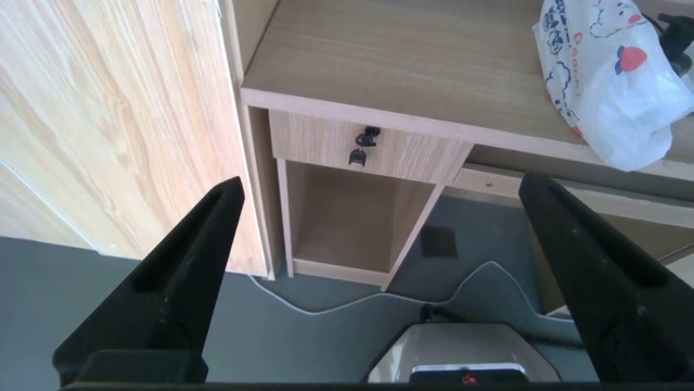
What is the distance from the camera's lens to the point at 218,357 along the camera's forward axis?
3.004 feet

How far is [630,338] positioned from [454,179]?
503 mm

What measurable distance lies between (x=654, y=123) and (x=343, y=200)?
764 mm

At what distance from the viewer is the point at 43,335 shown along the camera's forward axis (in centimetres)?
90.2

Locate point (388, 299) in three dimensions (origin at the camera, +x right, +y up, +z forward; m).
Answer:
(0.126, -0.285, 1.036)

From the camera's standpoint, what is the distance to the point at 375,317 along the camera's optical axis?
1005mm

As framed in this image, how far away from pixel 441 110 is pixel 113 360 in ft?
1.491

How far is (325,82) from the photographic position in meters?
0.467

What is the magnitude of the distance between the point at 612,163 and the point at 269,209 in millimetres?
585

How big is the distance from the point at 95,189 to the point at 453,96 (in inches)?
26.45

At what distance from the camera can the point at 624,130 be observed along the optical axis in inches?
15.60

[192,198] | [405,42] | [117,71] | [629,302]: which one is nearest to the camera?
[629,302]

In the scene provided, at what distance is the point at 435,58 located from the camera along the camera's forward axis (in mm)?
524

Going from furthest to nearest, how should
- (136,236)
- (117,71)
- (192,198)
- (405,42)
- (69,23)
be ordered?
(136,236) → (192,198) → (405,42) → (117,71) → (69,23)

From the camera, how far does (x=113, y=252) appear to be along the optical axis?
0.933m

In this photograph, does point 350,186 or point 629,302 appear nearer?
point 629,302

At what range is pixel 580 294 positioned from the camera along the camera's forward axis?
0.320ft

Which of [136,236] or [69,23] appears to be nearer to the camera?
[69,23]

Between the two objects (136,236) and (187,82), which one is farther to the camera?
(136,236)

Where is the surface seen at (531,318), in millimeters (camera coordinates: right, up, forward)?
(542, -342, 1032)

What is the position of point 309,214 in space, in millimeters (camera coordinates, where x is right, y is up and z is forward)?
(-102, -39, 1025)

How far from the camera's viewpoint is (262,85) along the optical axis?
45.2 centimetres

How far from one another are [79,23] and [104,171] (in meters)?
0.300
